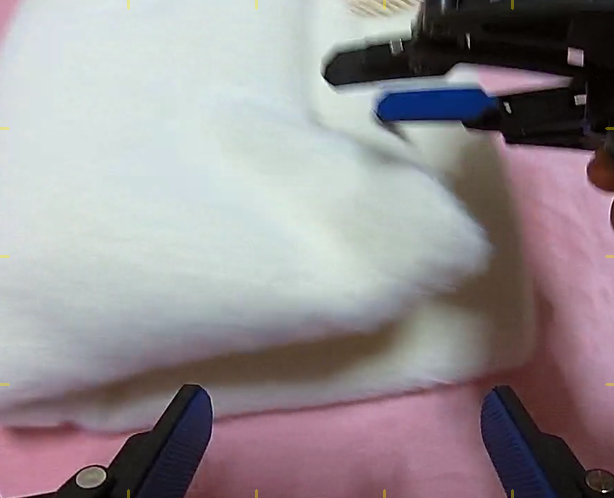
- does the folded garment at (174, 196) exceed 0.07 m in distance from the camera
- Yes
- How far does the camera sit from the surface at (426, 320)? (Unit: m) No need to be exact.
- 0.24 m
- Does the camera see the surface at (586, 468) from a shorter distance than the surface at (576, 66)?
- No
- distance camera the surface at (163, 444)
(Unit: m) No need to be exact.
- 0.09 m
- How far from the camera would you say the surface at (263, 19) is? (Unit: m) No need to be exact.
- 0.23 m
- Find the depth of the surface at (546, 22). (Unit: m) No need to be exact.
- 0.10 m
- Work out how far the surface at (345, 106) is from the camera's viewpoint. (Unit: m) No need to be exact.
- 0.23 m
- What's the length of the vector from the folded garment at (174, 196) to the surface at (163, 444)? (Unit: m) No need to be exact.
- 0.10 m
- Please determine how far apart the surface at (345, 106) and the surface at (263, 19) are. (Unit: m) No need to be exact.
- 0.08 m
